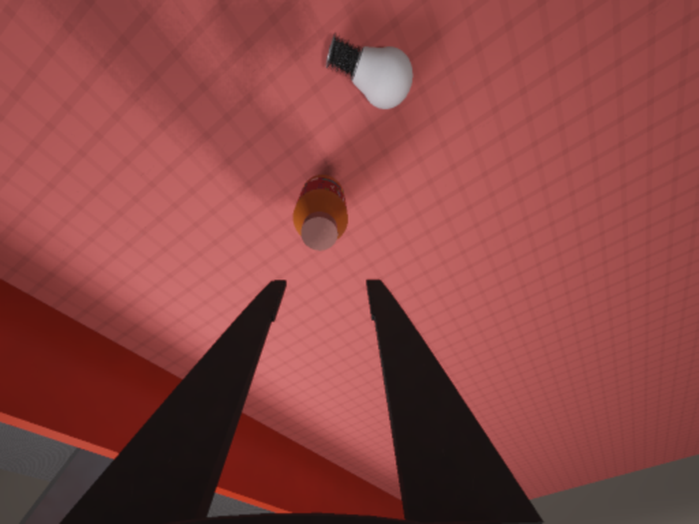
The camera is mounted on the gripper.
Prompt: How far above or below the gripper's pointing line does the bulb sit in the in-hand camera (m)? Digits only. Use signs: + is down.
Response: -0.118

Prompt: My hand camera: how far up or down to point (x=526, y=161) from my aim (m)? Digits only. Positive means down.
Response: -0.040

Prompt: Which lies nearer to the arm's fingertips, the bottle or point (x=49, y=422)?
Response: bottle

